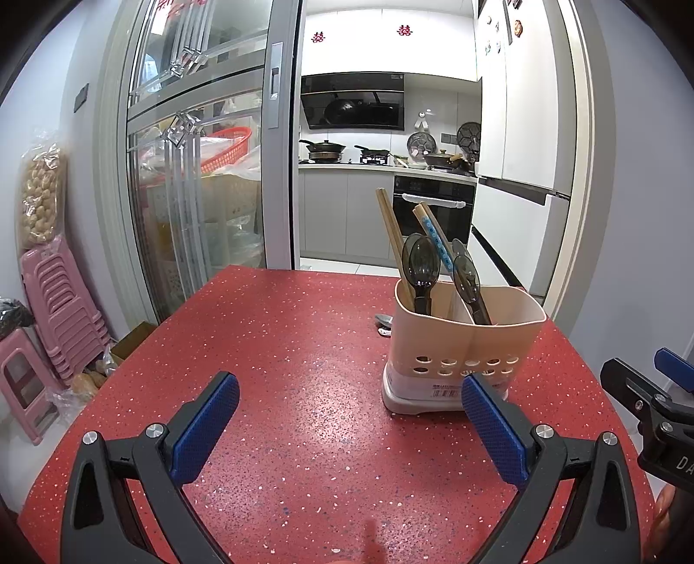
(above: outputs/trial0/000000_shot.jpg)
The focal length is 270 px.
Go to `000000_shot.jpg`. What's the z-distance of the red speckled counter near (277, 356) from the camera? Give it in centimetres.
35.6 cm
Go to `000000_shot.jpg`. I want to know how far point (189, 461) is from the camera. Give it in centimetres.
6.1 cm
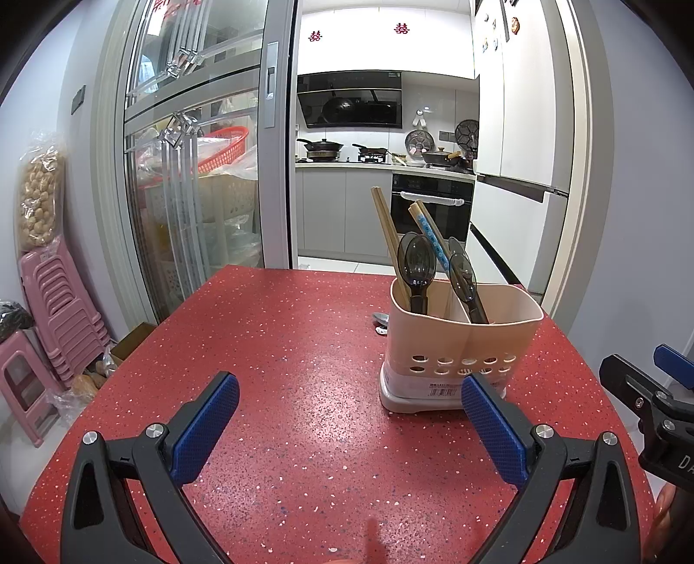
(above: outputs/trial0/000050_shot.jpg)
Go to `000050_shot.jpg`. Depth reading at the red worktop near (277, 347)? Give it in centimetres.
37.2 cm
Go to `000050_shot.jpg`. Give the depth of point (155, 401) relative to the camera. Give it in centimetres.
25.5 cm
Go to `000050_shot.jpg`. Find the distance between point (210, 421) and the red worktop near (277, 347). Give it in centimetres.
30.0 cm
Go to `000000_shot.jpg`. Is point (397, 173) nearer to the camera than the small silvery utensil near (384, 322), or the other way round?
The small silvery utensil near (384, 322)
